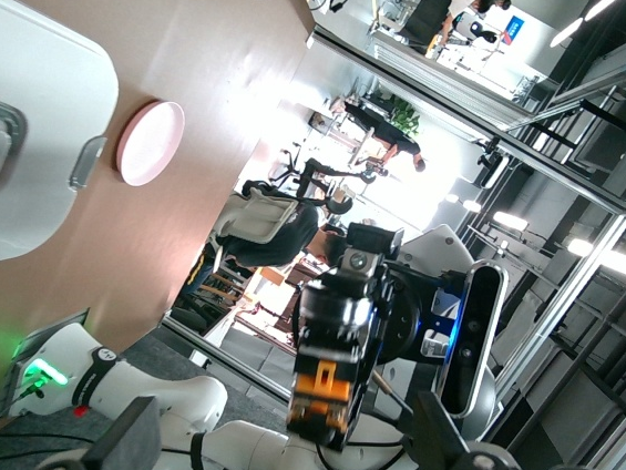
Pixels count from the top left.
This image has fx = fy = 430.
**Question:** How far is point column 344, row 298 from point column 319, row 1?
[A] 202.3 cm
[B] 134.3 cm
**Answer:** B

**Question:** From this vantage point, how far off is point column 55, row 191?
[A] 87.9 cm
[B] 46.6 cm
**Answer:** B

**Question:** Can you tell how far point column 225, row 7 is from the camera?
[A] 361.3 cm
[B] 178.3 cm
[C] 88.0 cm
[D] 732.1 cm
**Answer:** C

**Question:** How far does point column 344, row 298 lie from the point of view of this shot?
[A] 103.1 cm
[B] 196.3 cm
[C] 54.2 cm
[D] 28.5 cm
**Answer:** D

